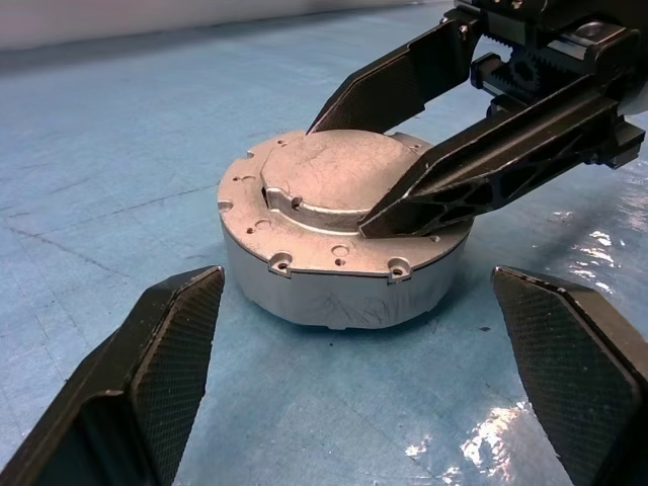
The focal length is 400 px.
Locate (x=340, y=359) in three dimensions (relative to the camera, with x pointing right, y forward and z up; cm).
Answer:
(0.5, 13.1, -3.8)

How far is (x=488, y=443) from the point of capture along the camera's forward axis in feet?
0.360

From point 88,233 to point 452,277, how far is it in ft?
0.537

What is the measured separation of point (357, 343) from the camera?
0.136 metres

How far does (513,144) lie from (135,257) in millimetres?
152

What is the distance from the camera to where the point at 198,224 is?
0.192 meters

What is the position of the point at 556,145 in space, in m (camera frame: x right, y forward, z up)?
(0.065, 0.111, 0.028)

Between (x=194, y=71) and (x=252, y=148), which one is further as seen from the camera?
(x=194, y=71)

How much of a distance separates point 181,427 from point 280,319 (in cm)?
7.0

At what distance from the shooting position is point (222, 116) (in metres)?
0.304

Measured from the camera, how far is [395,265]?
0.395 feet

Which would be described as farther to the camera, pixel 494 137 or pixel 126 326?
pixel 494 137

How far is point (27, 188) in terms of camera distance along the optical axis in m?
0.219

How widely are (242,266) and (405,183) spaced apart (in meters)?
0.060

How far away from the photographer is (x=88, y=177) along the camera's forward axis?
22.9cm

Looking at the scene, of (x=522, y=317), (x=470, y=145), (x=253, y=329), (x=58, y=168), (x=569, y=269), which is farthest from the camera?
(x=58, y=168)

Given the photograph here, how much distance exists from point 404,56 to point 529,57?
0.045 metres

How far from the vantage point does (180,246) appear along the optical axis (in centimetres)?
17.8

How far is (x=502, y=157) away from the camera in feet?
0.363

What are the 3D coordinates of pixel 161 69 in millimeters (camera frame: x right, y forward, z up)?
(-168, 404, 182)

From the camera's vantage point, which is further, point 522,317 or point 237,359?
point 237,359

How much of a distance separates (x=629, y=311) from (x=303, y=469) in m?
0.135

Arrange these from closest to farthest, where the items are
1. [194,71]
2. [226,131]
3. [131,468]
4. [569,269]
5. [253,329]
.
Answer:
[131,468], [253,329], [569,269], [226,131], [194,71]
